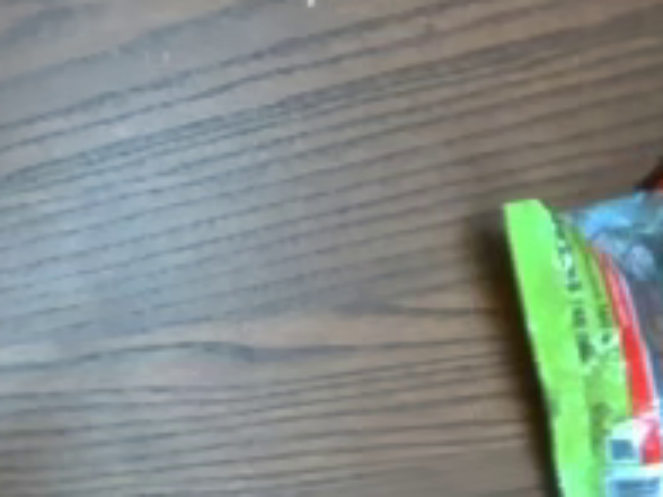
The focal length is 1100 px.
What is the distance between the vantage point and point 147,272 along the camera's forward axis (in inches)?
15.01

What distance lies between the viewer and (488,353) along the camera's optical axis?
16.69 inches

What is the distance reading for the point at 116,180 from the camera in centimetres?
38.1

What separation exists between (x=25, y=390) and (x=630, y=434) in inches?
8.21

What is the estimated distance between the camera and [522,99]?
1.445 ft

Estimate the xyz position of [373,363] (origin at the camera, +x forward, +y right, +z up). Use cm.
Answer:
(40.7, 1.3, -4.1)

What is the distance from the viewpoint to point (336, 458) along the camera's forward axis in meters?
0.399

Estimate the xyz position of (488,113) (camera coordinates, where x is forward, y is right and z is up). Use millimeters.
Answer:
(434, 59, 53)

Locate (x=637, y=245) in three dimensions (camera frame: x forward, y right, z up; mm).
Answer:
(425, 109, 2)

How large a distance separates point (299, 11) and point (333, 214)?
0.254 ft

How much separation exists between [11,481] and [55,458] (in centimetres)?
1.6

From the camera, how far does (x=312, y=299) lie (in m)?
0.402

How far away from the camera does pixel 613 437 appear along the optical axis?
0.406m

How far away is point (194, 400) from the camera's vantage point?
1.256ft

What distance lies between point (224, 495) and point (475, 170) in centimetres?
15.3

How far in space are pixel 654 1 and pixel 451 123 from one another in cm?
10.7

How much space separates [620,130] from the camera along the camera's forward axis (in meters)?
0.454
